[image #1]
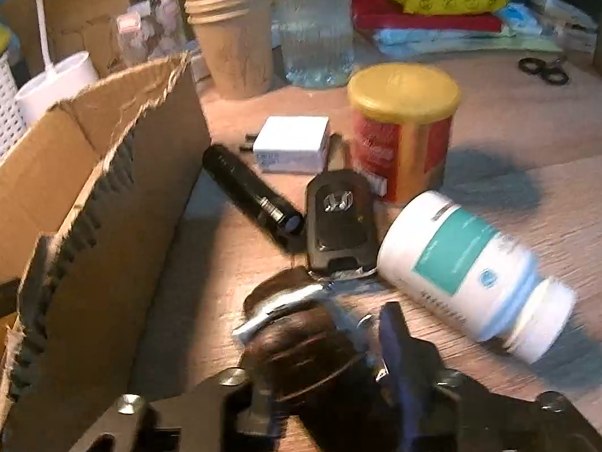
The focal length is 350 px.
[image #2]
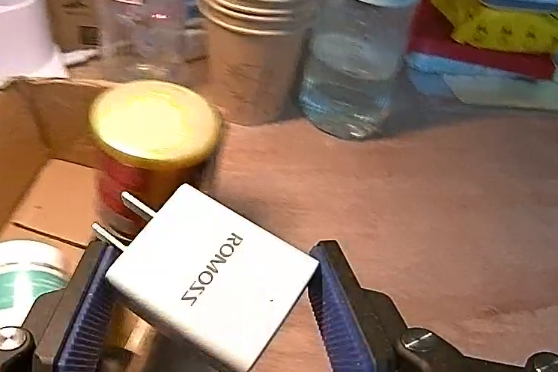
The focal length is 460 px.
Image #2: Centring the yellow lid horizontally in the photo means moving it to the right.
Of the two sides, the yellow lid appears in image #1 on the right.
